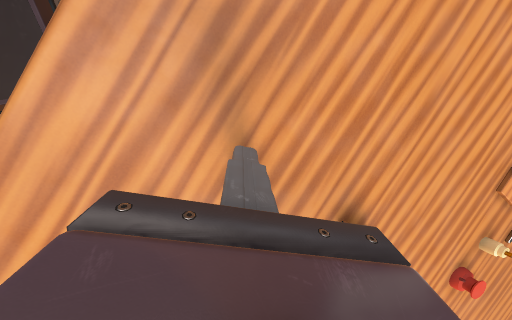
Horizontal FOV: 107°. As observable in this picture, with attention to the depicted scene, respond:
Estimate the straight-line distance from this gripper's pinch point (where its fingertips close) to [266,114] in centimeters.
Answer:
5.3

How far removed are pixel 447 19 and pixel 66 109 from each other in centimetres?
42.1

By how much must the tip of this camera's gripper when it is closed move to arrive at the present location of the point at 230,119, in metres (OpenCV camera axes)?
(-0.014, -0.039, 0.006)

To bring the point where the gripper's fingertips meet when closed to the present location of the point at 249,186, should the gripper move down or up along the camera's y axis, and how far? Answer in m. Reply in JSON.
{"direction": "down", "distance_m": 0.018}

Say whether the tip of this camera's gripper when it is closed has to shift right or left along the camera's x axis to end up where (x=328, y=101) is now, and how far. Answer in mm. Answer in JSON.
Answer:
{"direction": "right", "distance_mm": 94}

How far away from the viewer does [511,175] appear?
0.328 metres

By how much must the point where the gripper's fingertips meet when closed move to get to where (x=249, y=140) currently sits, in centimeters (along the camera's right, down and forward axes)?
(0.5, -1.9, 1.5)

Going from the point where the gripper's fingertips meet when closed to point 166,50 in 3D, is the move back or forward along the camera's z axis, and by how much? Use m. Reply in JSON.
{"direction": "back", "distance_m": 0.021}

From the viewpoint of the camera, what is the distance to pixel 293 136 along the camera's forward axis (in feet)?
0.698

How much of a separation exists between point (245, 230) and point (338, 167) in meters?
0.203

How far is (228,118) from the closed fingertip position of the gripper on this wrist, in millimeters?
43

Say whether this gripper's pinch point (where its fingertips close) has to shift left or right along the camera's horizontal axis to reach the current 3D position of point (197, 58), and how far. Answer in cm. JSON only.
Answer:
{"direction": "left", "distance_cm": 4.1}

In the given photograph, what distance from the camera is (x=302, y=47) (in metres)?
0.195

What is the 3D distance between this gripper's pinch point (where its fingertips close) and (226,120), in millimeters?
42

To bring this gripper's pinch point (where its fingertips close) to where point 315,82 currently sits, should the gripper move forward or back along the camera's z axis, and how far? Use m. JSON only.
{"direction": "forward", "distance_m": 0.021}

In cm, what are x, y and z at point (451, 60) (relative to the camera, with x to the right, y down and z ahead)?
(25.7, -13.1, 25.0)

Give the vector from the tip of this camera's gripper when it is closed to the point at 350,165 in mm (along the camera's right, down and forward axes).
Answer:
(132, 9, 56)

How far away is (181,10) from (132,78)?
0.071 metres

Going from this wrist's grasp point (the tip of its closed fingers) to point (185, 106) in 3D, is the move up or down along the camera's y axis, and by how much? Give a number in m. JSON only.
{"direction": "up", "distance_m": 0.048}

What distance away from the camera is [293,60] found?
19.6 centimetres
